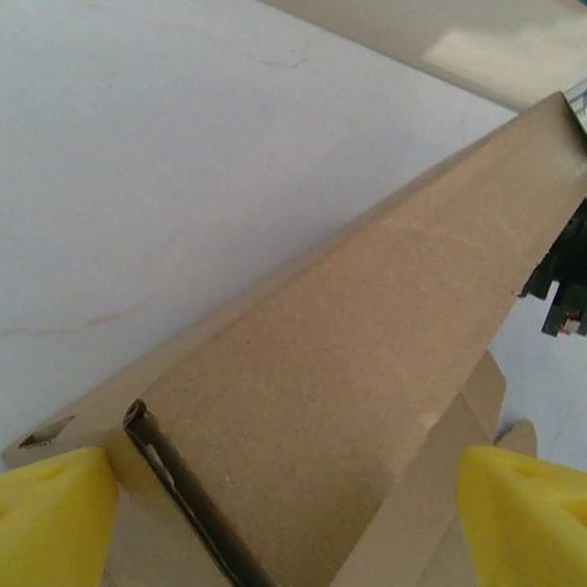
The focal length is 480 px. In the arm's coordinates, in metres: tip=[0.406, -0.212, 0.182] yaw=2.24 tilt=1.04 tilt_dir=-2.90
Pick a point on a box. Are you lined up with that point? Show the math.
Box: pixel (296, 404)
Where the gripper would land, going straight down: (275, 473)
Gap right in the picture ~ 0.005 m
Gap up in the picture ~ 0.014 m
Picture right, in the arm's axes = (cos(yaw), sin(yaw)) = (cos(2.24), sin(2.24)) = (-0.620, 0.784)
Picture up, in the arm's axes = (-sin(yaw), cos(yaw)) = (-0.784, -0.620)
Move = gap right * picture right + gap up * picture up = 0.005 * (-0.620, 0.784) + 0.014 * (-0.784, -0.620) = (-0.014, -0.005) m
New position = tip + move = (0.406, -0.212) + (-0.014, -0.005) = (0.392, -0.217) m
Length of the move = sqrt((-0.014)**2 + (-0.005)**2) = 0.015 m
Lined up (within 0.02 m)? 0.015 < 0.02, so yes
